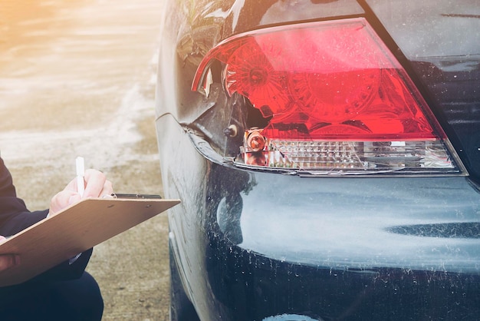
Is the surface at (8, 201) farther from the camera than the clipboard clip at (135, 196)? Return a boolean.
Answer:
True
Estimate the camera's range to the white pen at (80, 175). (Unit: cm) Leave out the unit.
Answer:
181.2
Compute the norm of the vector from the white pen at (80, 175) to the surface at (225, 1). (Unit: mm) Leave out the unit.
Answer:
461
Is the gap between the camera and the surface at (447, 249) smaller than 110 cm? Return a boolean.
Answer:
False
